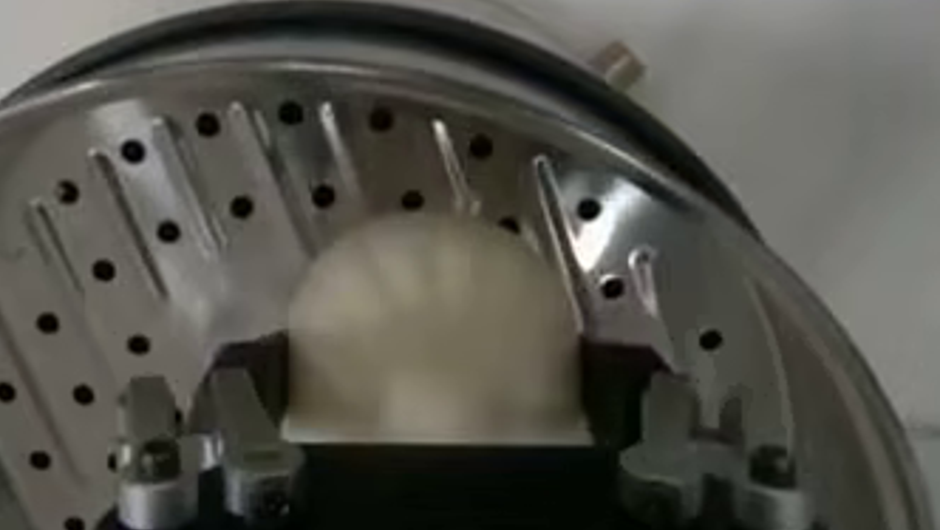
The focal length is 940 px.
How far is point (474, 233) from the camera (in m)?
0.240
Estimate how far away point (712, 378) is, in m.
0.279
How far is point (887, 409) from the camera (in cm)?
21.5
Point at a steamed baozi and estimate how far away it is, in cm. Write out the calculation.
Location: (434, 321)
Edges: (287, 328), (576, 328)
Size in pixels = 576 - 287 = 289 px
Actual size ≈ 7.3 cm
Distance = focal length · actual size / size in pixels = 940 · 7.3 / 289 = 23.7 cm
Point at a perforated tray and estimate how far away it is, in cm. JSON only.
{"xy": [55, 296], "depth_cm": 27.3}
